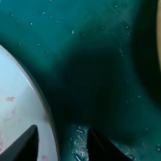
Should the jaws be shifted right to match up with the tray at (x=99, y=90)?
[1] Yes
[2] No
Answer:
1
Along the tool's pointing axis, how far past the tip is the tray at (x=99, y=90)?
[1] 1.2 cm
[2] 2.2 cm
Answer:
1
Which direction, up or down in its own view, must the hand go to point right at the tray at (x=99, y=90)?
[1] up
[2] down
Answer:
1
